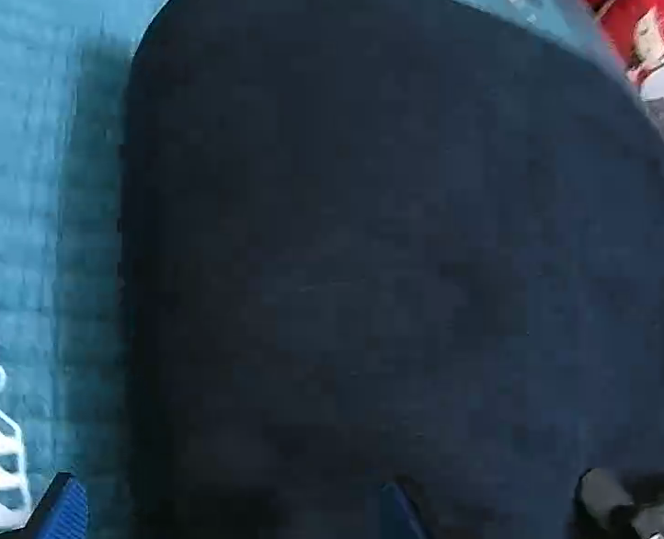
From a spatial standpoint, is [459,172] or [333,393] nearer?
[333,393]

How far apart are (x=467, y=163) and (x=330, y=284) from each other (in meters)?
0.069

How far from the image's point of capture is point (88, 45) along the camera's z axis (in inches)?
8.33

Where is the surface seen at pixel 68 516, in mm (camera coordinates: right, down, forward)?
(-49, 46, 90)

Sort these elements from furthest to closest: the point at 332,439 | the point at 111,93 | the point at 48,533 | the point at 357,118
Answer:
the point at 111,93 → the point at 357,118 → the point at 332,439 → the point at 48,533

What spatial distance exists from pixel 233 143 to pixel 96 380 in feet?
0.273

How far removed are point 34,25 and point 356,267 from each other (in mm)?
167

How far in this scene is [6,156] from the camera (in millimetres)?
166

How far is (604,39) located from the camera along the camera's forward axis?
3.318 feet

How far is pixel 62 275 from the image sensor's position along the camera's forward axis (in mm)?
165

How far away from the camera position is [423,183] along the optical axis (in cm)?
17.5

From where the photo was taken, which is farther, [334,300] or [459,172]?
[459,172]

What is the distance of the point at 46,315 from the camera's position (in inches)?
6.13

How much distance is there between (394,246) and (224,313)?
0.174 ft

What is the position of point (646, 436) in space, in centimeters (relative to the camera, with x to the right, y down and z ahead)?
(12.1, 5.7, 18.2)

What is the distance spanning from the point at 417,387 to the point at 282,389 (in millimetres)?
39

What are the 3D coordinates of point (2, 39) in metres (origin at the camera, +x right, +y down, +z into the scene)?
(-0.124, -0.097, 0.184)

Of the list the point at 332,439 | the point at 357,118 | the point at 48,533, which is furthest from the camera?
the point at 357,118

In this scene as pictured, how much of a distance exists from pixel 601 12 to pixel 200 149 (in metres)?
1.457

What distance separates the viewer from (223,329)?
5.70 inches

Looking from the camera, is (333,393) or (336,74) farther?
(336,74)

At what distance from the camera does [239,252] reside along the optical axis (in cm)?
15.2

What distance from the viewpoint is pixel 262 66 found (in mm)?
173
